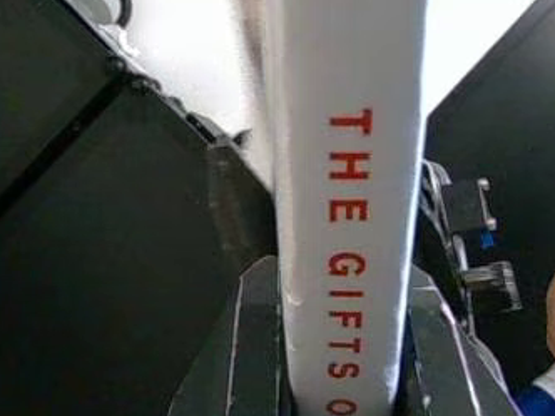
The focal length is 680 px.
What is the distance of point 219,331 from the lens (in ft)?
0.270

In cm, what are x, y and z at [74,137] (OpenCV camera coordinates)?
(-31.2, -10.9, 103.2)

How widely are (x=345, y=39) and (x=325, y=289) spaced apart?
0.084ft

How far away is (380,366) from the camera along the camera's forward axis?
76 millimetres

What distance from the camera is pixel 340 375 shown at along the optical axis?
0.253 feet

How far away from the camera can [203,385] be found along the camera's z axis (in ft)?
0.250

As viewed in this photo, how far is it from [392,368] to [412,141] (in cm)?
2.8

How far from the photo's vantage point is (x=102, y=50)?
1.023 metres

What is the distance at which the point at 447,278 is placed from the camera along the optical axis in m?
0.242

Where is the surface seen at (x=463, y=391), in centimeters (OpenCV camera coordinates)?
(2.0, 2.0, 7.6)

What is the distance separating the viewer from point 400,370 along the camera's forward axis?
0.082 meters

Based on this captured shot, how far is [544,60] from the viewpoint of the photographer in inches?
51.31

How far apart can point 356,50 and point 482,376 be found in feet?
0.137

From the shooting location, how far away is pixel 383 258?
0.067 m

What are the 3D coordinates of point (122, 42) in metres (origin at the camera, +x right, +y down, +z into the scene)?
(-0.291, -0.312, 1.250)
